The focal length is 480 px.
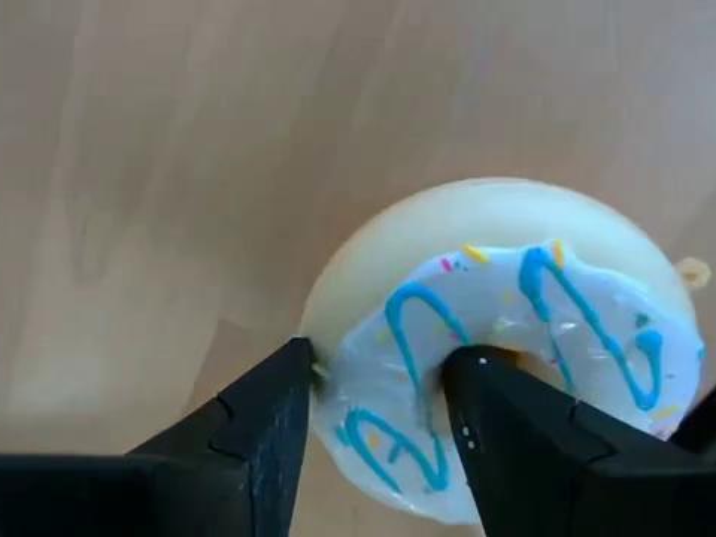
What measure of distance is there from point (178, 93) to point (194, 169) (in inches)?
0.62

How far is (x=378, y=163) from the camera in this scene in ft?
0.351

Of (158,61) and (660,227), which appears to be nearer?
(158,61)

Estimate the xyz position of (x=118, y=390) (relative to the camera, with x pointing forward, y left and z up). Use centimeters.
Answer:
(12.4, 6.4, -3.3)

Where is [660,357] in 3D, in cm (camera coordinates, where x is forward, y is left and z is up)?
(9.9, -5.9, -1.7)

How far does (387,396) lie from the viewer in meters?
0.100

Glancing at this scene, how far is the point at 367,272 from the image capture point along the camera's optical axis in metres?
0.097

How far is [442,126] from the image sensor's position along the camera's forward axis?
10.5cm

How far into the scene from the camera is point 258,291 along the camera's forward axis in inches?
4.58

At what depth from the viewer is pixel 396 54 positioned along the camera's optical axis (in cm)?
9.7

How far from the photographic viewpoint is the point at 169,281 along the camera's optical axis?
0.112 metres

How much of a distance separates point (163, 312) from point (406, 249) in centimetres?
6.3

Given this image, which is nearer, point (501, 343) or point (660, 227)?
point (501, 343)

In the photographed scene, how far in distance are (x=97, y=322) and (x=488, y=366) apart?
92 millimetres

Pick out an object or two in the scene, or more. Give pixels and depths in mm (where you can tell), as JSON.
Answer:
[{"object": "cream donut", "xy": [509, 343], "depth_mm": 96}, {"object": "ring wall", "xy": [381, 403]}]

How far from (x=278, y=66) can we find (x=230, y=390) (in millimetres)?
63

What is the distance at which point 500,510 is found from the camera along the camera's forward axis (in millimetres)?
74
